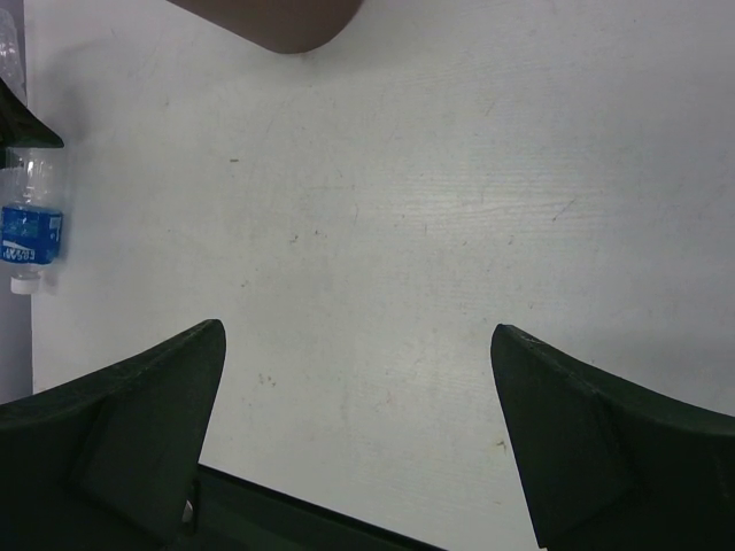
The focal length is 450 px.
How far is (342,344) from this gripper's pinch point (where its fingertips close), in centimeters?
28.2

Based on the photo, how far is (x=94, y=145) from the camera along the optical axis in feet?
1.893

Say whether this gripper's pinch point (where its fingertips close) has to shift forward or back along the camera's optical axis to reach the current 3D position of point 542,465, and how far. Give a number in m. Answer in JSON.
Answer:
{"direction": "back", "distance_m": 0.044}

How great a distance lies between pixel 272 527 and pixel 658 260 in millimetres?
443

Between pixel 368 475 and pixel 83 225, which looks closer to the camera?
pixel 368 475

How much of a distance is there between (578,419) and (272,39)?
0.403 meters

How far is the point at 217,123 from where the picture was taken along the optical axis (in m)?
0.481

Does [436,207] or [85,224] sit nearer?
[436,207]

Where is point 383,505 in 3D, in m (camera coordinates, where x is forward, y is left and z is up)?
(0.418, -0.017, -0.215)

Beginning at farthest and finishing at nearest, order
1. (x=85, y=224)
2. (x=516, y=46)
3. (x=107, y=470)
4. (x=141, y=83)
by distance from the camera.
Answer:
1. (x=85, y=224)
2. (x=141, y=83)
3. (x=516, y=46)
4. (x=107, y=470)

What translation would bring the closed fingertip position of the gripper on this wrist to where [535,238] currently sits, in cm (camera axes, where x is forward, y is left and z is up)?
(19.5, -13.3, 4.6)

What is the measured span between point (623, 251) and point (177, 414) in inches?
12.34

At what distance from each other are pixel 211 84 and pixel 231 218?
147 millimetres

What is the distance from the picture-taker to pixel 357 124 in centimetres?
40.7

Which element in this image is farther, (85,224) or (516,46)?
(85,224)

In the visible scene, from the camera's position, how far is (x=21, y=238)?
0.587m

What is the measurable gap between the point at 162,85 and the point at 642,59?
0.478m

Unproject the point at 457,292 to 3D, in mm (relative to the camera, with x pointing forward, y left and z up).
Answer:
(374, -76, -15)

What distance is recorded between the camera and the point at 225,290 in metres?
0.490

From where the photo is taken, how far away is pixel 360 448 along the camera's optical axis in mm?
425

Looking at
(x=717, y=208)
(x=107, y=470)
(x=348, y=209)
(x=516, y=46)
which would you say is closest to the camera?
(x=107, y=470)

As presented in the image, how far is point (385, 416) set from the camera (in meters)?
0.411

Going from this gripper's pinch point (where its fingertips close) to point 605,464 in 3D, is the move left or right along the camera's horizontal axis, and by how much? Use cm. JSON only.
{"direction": "right", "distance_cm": 4.5}

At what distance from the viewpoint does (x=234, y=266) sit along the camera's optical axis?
482mm

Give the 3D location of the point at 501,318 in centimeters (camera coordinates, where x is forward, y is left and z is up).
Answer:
(35.9, -10.8, -3.5)

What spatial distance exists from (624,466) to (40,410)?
9.5cm

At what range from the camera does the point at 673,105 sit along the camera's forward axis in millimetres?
300
